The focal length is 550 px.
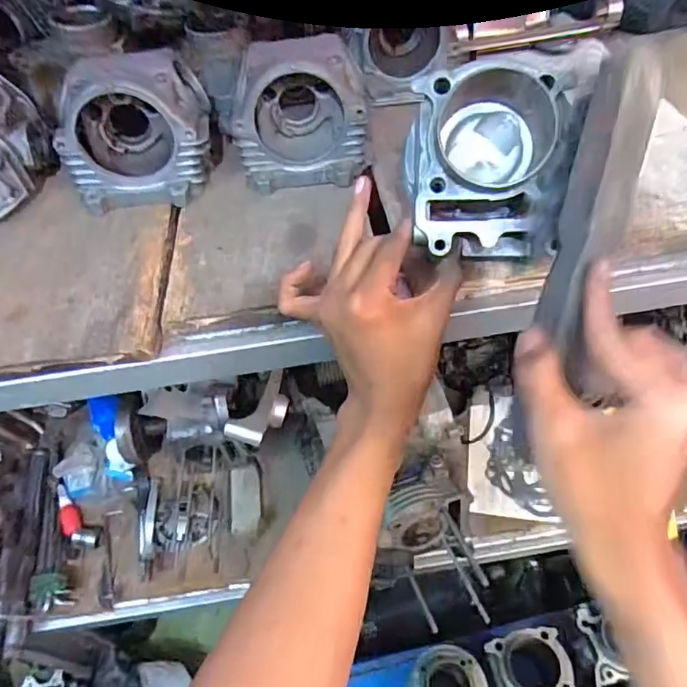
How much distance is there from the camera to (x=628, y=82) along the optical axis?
0.301 meters

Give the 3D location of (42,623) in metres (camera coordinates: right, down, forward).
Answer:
(-0.446, 0.415, 0.815)

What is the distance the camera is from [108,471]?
918 millimetres

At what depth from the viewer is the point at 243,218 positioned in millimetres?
472

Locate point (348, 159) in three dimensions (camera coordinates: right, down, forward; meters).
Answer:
(0.004, -0.165, 0.494)

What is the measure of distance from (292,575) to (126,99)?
0.393m

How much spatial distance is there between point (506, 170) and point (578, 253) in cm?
10.8

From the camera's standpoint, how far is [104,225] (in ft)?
1.552

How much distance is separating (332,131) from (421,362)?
25.9cm

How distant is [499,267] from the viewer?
420mm

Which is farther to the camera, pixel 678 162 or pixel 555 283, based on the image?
pixel 678 162

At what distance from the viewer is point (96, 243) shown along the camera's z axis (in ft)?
1.501

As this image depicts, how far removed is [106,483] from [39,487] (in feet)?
0.415

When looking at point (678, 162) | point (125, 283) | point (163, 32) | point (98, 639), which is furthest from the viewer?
point (98, 639)

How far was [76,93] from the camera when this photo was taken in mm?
433

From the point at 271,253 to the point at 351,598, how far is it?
0.257m

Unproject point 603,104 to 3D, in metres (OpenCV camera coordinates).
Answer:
(0.145, -0.133, 0.306)

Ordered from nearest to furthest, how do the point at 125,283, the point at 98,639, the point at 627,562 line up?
the point at 627,562 → the point at 125,283 → the point at 98,639

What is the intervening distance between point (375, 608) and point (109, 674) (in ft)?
1.720

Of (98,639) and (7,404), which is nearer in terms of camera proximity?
(7,404)

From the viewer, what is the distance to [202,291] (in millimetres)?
415

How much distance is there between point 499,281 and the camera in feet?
1.375

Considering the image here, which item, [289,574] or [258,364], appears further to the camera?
[258,364]
